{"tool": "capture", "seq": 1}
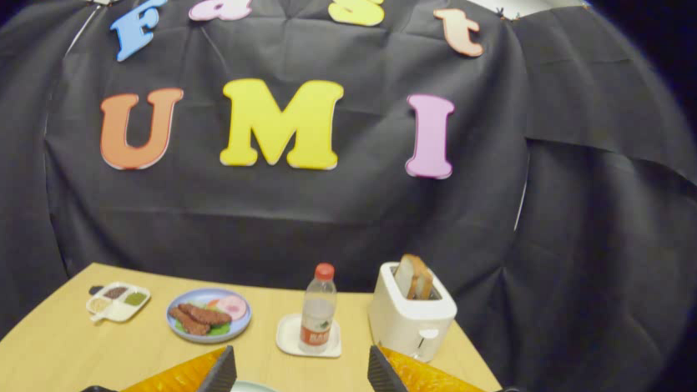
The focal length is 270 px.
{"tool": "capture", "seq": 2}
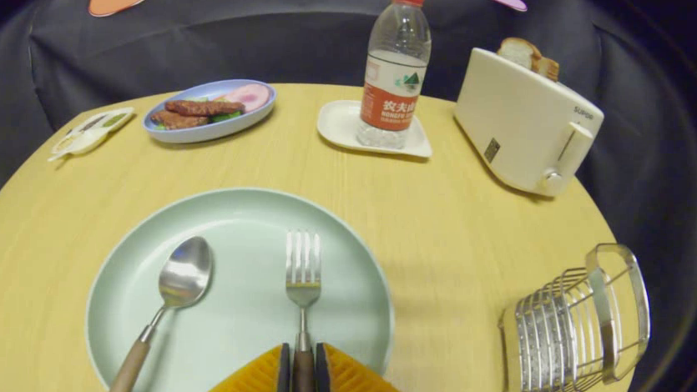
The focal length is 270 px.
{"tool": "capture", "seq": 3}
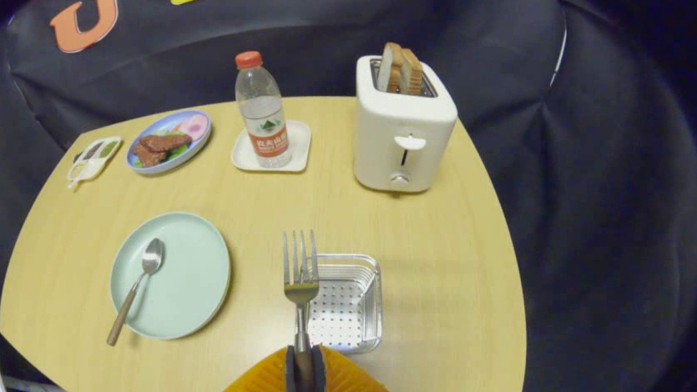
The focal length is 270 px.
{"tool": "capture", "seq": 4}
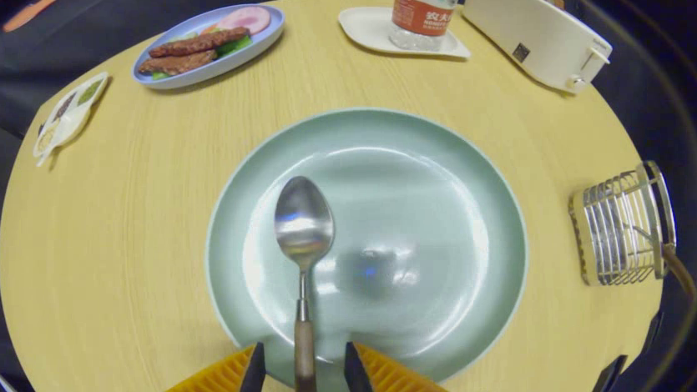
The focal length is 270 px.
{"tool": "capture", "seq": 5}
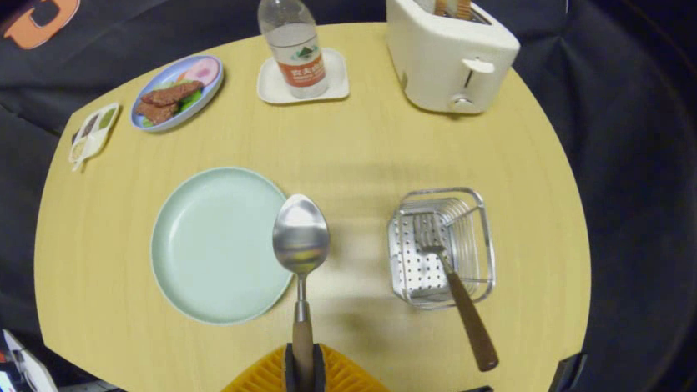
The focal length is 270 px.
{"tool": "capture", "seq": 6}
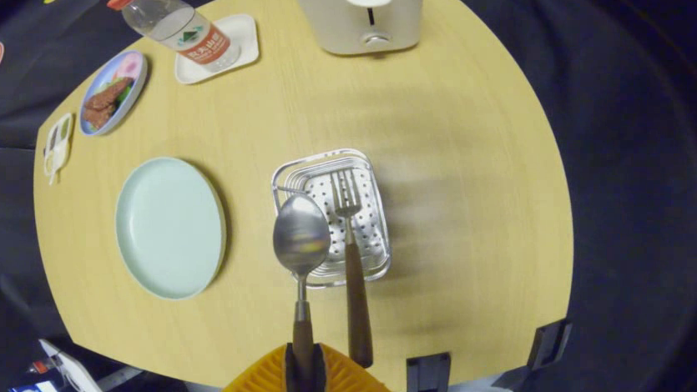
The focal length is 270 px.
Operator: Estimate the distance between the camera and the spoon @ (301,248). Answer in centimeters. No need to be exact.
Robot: About 17cm
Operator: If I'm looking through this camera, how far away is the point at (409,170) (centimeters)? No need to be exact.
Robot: About 28cm
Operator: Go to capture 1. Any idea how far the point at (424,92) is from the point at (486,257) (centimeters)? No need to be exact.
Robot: About 67cm
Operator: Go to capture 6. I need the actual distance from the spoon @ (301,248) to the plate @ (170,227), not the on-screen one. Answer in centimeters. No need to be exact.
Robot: About 25cm
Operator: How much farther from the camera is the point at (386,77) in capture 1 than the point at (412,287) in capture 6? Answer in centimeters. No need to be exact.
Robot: 48cm
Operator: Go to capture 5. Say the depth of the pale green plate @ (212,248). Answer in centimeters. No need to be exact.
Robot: About 29cm
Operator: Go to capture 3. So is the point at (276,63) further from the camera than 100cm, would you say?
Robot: No
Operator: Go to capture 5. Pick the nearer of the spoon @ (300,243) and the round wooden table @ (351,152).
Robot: The spoon
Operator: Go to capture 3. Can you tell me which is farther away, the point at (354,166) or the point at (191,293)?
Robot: The point at (354,166)
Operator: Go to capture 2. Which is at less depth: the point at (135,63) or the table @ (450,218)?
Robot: The table @ (450,218)
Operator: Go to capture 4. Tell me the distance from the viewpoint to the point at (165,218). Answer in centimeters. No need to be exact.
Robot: About 18cm
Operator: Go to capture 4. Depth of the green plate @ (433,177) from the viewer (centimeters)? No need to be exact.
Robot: About 19cm
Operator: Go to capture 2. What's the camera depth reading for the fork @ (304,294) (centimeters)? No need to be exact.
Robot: About 15cm
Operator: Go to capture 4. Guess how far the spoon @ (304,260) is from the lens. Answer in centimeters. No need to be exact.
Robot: About 16cm
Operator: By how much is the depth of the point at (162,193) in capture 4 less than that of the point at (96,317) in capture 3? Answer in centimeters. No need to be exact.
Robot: 4cm
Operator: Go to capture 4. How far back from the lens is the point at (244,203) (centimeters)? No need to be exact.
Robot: About 17cm
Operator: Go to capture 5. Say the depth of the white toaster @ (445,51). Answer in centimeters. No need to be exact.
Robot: About 23cm
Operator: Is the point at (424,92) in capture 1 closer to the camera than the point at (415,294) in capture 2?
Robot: No
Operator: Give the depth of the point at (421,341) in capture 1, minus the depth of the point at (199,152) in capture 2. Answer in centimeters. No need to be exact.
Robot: 11cm
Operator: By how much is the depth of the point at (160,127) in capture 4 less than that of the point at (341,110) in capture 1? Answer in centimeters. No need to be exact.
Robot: 53cm
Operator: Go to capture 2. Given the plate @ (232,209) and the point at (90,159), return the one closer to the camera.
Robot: The plate @ (232,209)
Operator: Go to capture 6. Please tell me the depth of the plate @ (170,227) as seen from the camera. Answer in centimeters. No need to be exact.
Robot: About 30cm
